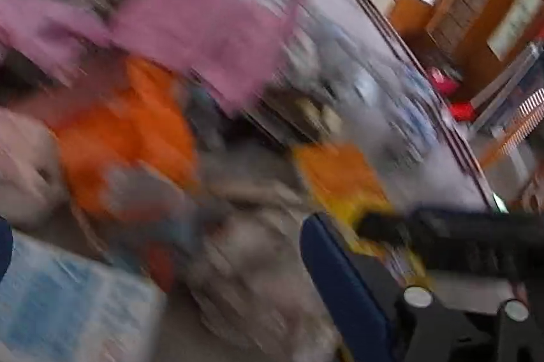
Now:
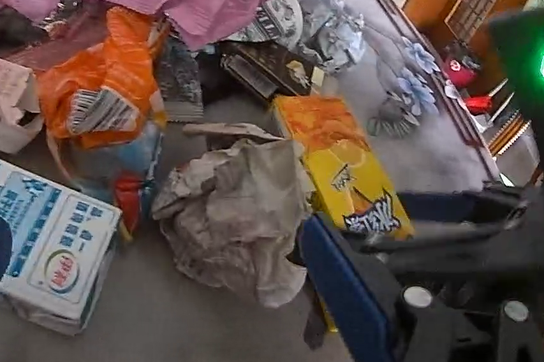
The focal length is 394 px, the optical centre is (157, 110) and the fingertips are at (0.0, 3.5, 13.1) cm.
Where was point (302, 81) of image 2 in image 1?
[315, 123]
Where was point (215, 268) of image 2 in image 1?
[249, 331]
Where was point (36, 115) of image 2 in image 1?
[56, 178]
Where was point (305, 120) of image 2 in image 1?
[325, 172]
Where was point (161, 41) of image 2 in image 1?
[185, 95]
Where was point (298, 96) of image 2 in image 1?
[315, 143]
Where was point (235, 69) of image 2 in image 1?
[250, 112]
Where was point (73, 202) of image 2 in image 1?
[114, 287]
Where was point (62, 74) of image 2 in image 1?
[85, 137]
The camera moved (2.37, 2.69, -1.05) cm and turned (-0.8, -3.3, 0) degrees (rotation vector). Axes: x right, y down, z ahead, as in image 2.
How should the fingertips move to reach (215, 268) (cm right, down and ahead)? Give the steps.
In image 1: (249, 331)
Lens distortion: too large to triangulate
Depth ≈ 15.7 cm
Right of the camera ≈ 2.5 cm
Down from the camera ≈ 6.7 cm
From the fingertips = (right, down, depth) - fingertips = (2.5, 6.7, 15.7) - (0.0, 3.5, 13.1) = (2.5, 3.2, 2.6) cm
Between the fingers? no
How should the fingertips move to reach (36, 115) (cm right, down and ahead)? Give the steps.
In image 1: (56, 178)
Lens distortion: small
With the camera's turn undone = (56, 178) rotated by (0.8, 3.3, 0) degrees = (80, 172)
Shift in y = 172 - 115 = 57 px
Pixels from centre = 172 - 110 = 62 px
Depth = (focal length × move down - pixels from centre × move ahead) / shift = (394 × 2.69 - 62 × (-1.05)) / 57 = (1059.86 - (-65.1)) / 57 = 1124.96 / 57 = 19.7 cm
Right of the camera ≈ -6.3 cm
Down from the camera ≈ 0.2 cm
From the fingertips = (right, down, depth) - fingertips = (-6.3, 0.2, 19.7) - (0.0, 3.5, 13.1) = (-6.3, -3.3, 6.6) cm
Between the fingers? no
